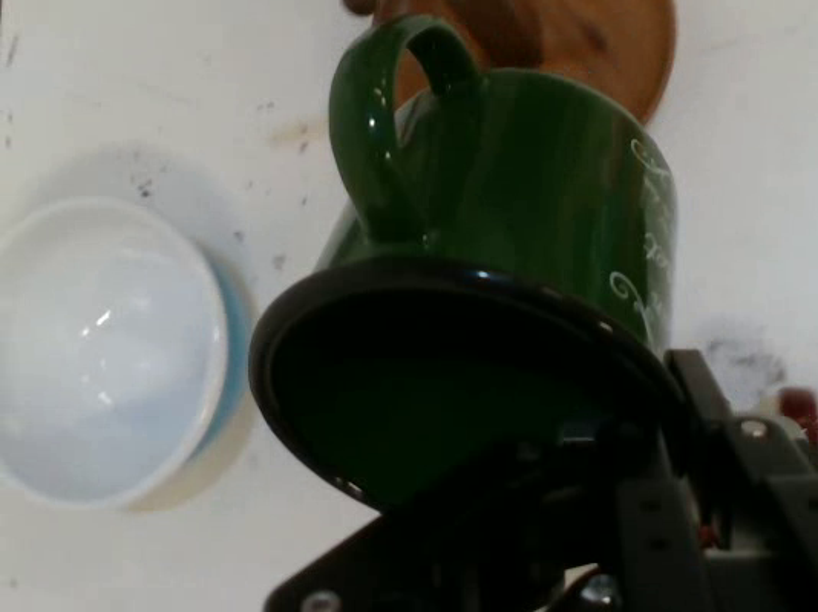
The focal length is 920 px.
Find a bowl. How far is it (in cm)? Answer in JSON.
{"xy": [106, 352], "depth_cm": 48.2}
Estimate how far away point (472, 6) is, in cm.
37.5
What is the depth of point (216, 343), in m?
0.420
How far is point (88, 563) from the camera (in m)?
0.491
